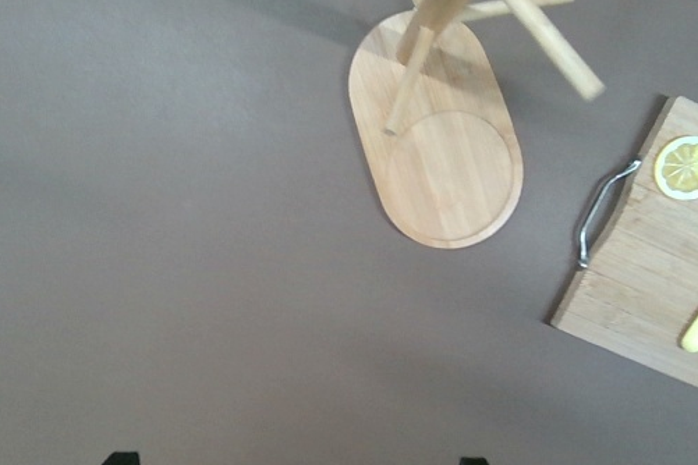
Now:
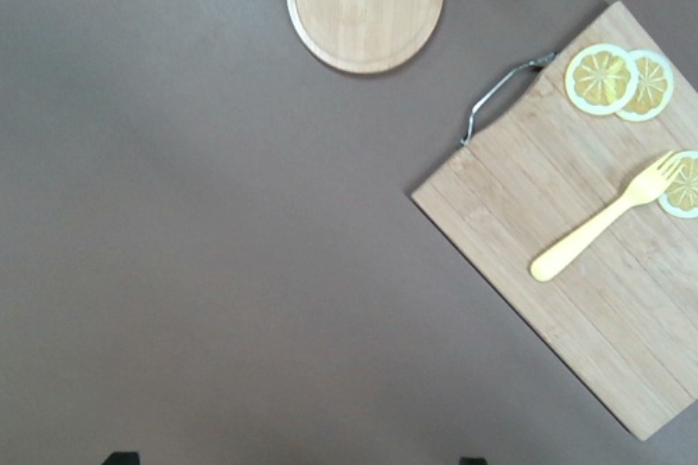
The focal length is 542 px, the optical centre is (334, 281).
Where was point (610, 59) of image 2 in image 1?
[691, 148]
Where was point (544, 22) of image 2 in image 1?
[614, 135]
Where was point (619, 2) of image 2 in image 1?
[680, 96]
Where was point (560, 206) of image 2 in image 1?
[688, 283]
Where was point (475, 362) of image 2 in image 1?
[657, 433]
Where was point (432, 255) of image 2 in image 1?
[587, 363]
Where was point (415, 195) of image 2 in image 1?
[558, 324]
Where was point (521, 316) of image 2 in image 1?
[685, 383]
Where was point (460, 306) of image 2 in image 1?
[627, 394]
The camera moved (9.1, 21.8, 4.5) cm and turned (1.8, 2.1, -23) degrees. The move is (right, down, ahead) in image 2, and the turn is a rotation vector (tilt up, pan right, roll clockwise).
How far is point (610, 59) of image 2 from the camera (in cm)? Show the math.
Match in image 1: (691, 148)
Lens distortion: small
Corrected for the turn = (691, 148) rotated by (-1.8, -2.1, 23) degrees = (682, 310)
Disparity in y = 310 - 59 = 251 px
Pixels from centre = 310 - 281 = 29 px
Depth = (focal length · move down - pixels from centre · move ahead) / disparity = (542 · 21.8 - 29 · 4.5) / 251 = (11815.6 - 130.5) / 251 = 11685.1 / 251 = 46.6 cm
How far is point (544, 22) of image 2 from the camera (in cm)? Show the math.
Match in image 1: (614, 135)
Lens distortion: small
Corrected for the turn = (614, 135) rotated by (-1.8, -2.1, 23) degrees = (619, 269)
Disparity in y = 269 - 22 = 247 px
Pixels from centre = 269 - 281 = -12 px
Depth = (focal length · move down - pixels from centre · move ahead) / disparity = (542 · 21.8 - (-12) · 4.5) / 247 = (11815.6 - (-54)) / 247 = 11869.6 / 247 = 48.1 cm
